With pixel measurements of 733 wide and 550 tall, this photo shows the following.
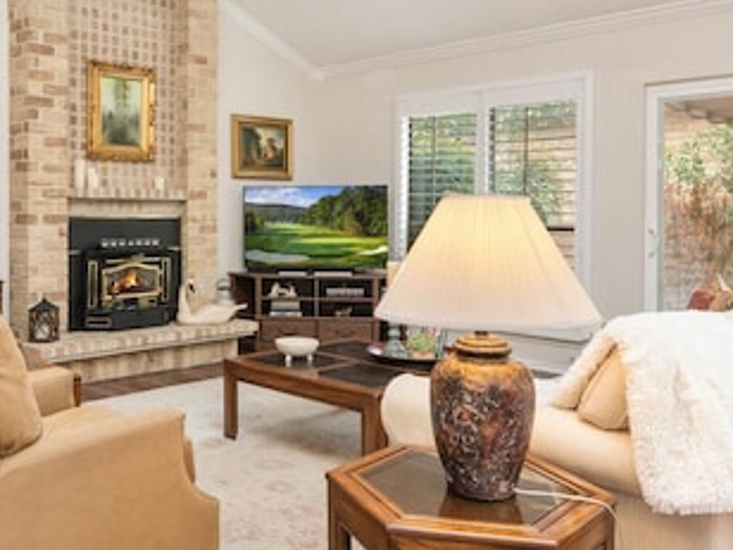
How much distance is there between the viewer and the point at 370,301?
258 inches

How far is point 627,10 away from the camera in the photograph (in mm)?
5552

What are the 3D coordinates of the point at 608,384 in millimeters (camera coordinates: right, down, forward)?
(610, 280, 2237)

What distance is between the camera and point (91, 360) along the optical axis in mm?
5393

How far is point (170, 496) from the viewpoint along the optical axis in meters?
2.35

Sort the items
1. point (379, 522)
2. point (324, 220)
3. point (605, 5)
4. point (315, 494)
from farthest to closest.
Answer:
point (324, 220)
point (605, 5)
point (315, 494)
point (379, 522)

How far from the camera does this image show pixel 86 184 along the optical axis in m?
5.59

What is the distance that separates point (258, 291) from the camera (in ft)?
21.4

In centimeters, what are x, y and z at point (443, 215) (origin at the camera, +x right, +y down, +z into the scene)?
(17, -14, 191)

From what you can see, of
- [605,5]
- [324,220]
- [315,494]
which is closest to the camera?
[315,494]

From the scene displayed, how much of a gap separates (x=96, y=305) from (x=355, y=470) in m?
4.08

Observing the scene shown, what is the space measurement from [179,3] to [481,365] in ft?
17.4

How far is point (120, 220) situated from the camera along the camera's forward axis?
5889 millimetres

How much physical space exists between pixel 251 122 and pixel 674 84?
329 cm

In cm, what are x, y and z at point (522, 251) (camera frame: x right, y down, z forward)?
(33, -6, 185)

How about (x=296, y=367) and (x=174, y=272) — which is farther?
(x=174, y=272)

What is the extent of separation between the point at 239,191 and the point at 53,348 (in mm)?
2402

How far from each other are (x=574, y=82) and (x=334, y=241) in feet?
7.07

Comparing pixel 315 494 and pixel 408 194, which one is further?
pixel 408 194

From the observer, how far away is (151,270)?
19.5 ft

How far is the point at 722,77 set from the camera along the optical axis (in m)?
5.36

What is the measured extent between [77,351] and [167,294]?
3.52 ft

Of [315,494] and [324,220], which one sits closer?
[315,494]
